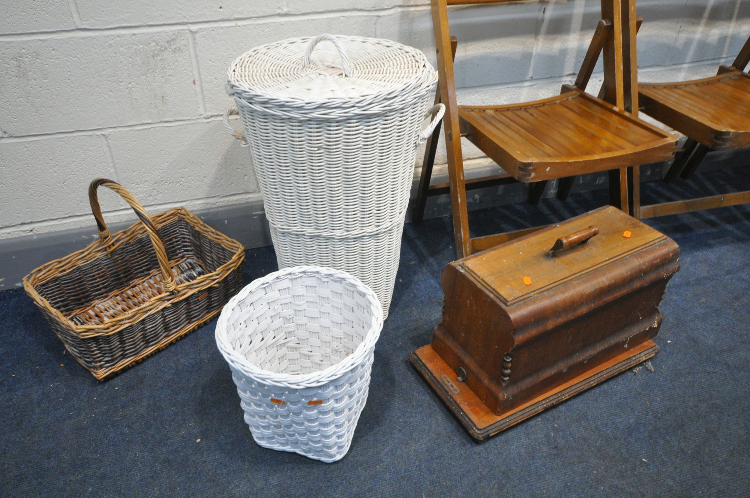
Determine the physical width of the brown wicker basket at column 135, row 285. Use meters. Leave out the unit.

0.44

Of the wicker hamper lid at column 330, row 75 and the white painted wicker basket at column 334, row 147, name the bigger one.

white painted wicker basket

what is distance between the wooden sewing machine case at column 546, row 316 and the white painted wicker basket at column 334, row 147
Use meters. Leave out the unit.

0.47

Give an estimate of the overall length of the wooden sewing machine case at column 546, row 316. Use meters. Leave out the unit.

0.52

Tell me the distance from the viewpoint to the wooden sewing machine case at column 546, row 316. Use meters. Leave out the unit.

1.27

